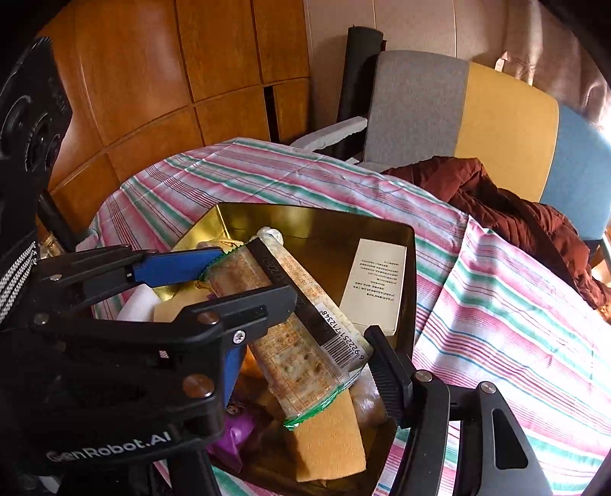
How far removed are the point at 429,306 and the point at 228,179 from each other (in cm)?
45.0

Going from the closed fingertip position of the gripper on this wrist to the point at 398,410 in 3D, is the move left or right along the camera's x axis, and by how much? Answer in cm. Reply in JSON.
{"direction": "right", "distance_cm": 3.2}

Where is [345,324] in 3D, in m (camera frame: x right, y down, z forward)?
(0.019, 0.027, 0.107)

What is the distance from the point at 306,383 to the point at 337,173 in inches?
16.59

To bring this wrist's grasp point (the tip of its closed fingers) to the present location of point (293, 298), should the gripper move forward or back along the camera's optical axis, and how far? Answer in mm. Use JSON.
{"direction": "back", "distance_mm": 24}

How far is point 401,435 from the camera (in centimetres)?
15.1

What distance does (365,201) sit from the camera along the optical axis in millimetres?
363

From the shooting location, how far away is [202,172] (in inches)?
20.68

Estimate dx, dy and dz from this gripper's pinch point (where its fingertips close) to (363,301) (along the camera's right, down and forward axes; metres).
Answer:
(0.046, -0.009, 0.054)

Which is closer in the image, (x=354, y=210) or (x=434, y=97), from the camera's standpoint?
(x=354, y=210)

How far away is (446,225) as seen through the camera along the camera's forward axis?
12.37 inches

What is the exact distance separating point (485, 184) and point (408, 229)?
1.181ft

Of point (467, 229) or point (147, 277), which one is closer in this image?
point (147, 277)

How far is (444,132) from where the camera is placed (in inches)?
24.60

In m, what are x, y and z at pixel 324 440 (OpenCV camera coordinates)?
(0.012, 0.103, 0.111)

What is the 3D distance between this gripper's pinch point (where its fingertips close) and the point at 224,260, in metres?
0.063

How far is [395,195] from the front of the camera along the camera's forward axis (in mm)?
367

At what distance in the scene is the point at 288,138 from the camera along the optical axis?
3.695ft

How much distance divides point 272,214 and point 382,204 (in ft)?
0.586

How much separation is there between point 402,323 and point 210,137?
98.3 cm

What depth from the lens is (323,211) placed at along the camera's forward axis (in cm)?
27.6

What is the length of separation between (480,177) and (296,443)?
0.588 m

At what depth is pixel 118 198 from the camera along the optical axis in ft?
1.731

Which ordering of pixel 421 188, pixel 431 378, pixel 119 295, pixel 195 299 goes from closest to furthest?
pixel 431 378 → pixel 195 299 → pixel 119 295 → pixel 421 188

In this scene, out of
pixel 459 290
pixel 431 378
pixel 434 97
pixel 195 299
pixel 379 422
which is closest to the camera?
pixel 431 378

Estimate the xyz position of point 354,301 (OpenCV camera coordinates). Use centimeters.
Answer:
(4.0, 2.7, 18.4)

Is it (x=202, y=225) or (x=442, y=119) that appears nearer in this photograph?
(x=202, y=225)
